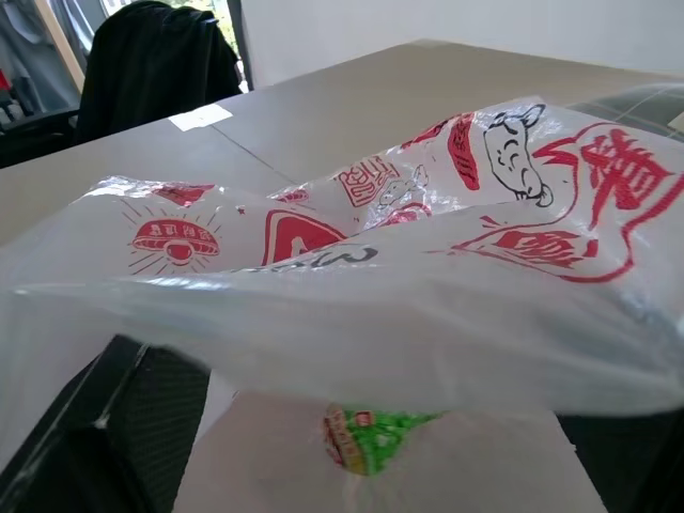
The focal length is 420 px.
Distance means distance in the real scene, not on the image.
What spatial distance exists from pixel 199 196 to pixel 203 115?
46.8cm

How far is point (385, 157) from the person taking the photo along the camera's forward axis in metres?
0.171

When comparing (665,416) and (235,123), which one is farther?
(235,123)

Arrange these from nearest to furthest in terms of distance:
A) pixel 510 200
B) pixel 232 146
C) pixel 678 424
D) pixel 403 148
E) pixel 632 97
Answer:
1. pixel 678 424
2. pixel 510 200
3. pixel 403 148
4. pixel 632 97
5. pixel 232 146

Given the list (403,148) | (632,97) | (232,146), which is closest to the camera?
(403,148)

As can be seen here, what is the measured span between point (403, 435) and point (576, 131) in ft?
0.364

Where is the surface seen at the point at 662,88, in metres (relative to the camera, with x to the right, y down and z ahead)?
(0.255, -0.132, 0.325)

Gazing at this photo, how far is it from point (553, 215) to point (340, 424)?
10.3 cm

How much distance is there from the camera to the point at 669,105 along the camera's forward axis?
294 millimetres

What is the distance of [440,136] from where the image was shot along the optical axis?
147 millimetres

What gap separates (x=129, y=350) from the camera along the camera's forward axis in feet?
0.214

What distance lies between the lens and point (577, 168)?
0.095m

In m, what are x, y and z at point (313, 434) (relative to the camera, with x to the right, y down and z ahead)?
(-0.008, 0.065, 0.153)

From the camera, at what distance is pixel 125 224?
0.363ft

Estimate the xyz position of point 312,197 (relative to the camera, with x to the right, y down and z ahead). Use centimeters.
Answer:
(-1.0, -2.4, 17.2)

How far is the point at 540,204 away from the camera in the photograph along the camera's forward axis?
0.099 meters

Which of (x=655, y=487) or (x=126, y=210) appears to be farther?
(x=126, y=210)

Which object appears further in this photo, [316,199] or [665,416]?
[316,199]

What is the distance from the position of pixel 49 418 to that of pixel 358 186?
0.132 meters

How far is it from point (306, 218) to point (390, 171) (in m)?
0.042

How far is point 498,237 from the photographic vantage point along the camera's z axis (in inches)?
3.30

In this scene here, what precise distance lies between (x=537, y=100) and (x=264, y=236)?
0.091 metres

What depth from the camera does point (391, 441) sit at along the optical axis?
5.80 inches
